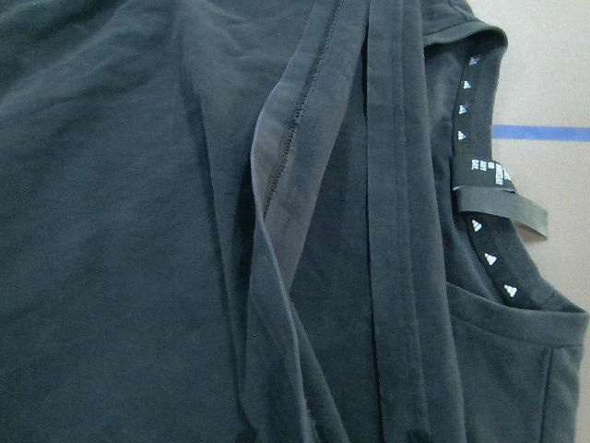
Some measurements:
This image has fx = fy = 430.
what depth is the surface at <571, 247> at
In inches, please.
It's roughly 9 inches from the lens.
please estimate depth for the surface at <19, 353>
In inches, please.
It's about 8 inches away.
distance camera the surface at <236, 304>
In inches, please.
Maybe 9 inches.
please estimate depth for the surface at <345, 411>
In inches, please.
Estimated at 8 inches.
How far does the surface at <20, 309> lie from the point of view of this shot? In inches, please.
Maybe 9 inches.
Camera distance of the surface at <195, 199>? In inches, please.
Roughly 10 inches from the viewpoint.
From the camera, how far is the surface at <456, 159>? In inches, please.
Roughly 10 inches.
